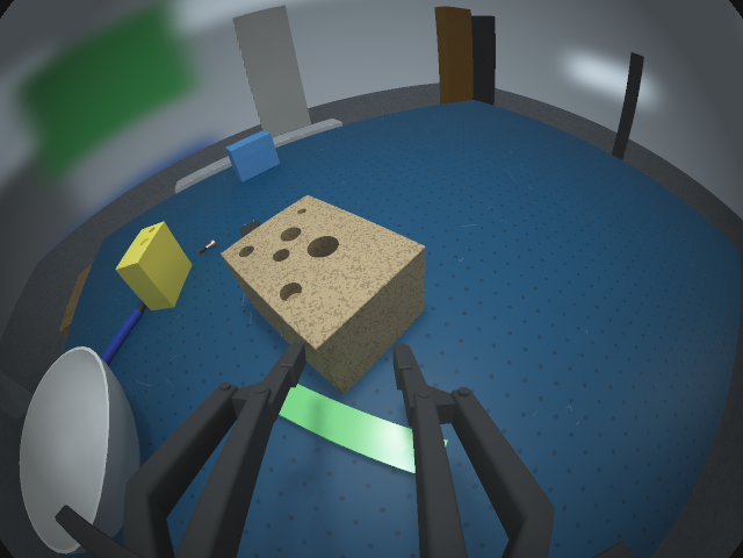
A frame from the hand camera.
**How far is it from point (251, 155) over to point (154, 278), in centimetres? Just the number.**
30.2

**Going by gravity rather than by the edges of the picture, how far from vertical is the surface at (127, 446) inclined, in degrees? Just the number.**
21

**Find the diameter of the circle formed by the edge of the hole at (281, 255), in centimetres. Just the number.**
1.3

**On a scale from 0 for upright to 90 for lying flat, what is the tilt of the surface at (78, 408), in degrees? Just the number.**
42

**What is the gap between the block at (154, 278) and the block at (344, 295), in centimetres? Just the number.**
11.5

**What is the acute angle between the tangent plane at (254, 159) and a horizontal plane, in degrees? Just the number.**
90

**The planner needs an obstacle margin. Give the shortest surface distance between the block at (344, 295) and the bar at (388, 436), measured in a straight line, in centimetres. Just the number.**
0.9

